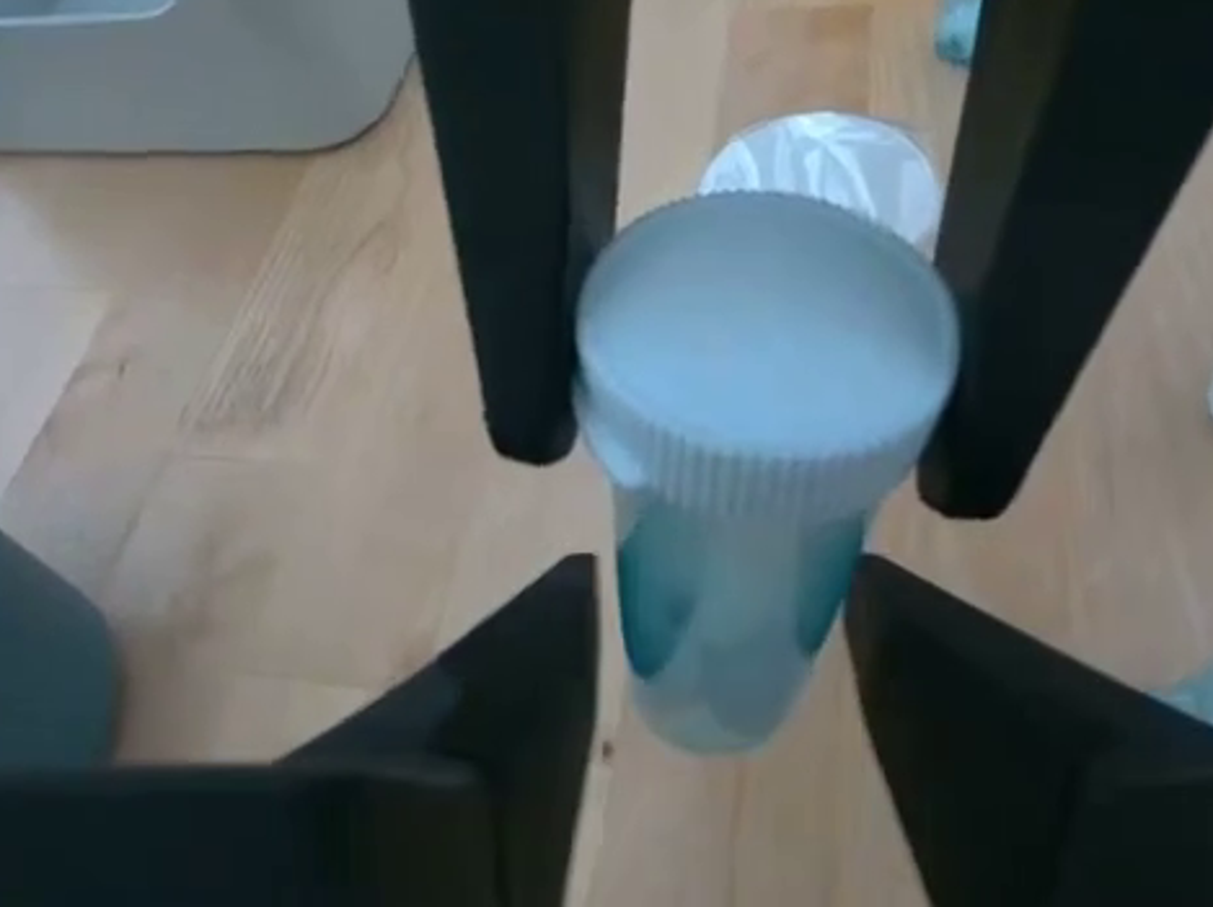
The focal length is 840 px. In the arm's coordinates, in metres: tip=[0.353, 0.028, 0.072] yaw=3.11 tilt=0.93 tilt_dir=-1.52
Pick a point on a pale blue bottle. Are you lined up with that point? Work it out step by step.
Pale blue bottle: at (709, 611)
Where the gripper would land if lowered vertically: (729, 596)
Gap right in the picture: about 0.000 m
Gap up in the picture: about -0.016 m
Picture right, in the arm's axes = (cos(yaw), sin(yaw)) = (cos(3.11), sin(3.11)) = (-1.000, 0.032)
Picture up, in the arm's axes = (-sin(yaw), cos(yaw)) = (-0.032, -1.000)
Move = gap right * picture right + gap up * picture up = 0.000 * (-1.000, 0.032) + (-0.016) * (-0.032, -1.000) = (0.001, 0.016) m
Goal = tip + move = (0.353, 0.028) + (0.001, 0.016) = (0.354, 0.044) m
Distance to move = sqrt(0.001^2 + 0.016^2) = 0.016 m
Lined up (within 0.02 m)? 0.016 < 0.02, so yes
